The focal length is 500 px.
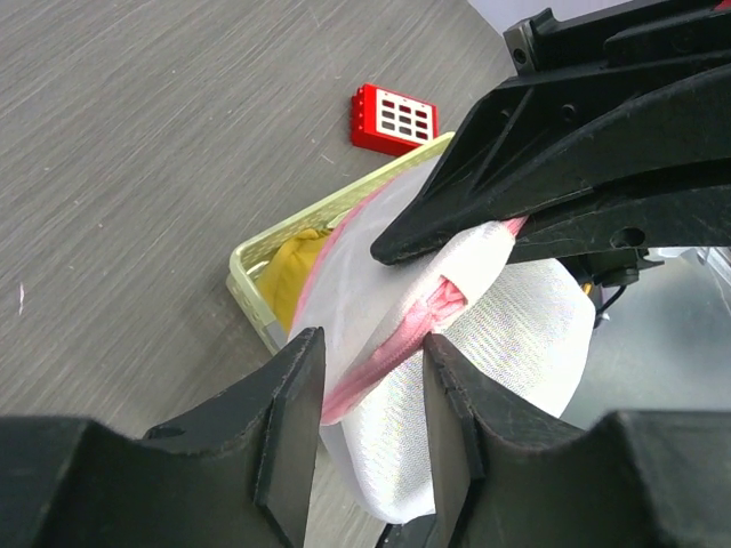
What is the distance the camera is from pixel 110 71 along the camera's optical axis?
0.47m

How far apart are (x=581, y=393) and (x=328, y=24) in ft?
1.84

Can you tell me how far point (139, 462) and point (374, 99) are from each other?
0.56m

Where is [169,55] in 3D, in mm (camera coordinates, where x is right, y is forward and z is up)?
(-196, 498, 219)

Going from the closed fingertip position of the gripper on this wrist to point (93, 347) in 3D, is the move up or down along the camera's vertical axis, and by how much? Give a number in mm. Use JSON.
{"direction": "down", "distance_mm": 41}

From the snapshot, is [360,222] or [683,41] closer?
[683,41]

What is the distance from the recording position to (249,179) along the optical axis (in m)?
0.50

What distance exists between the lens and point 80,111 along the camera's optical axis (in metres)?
0.45

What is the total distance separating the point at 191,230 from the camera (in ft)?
1.52

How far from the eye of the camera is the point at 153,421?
1.347ft

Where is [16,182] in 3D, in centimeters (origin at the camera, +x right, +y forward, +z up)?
(-28.7, 41.1, 7.6)

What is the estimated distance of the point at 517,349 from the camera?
0.20 m

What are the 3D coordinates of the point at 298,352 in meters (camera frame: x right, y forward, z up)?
(-0.016, 0.118, -0.019)

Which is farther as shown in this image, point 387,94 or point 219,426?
point 387,94

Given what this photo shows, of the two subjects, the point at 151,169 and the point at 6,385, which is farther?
the point at 151,169

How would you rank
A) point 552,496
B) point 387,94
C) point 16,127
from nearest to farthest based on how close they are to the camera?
point 552,496 → point 16,127 → point 387,94

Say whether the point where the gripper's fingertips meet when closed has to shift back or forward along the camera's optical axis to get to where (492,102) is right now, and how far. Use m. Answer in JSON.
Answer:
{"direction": "forward", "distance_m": 0.034}

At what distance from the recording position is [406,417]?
192 millimetres

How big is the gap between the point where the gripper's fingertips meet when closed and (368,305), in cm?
2.6

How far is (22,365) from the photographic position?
38.1cm

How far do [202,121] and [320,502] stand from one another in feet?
1.26

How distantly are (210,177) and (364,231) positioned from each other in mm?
318

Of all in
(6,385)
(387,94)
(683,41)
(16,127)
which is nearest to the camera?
(683,41)

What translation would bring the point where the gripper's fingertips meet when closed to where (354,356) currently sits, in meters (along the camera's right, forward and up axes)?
(-0.005, 0.014, -0.009)

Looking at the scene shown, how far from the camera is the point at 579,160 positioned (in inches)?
5.38

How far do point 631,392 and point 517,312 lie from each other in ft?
1.89
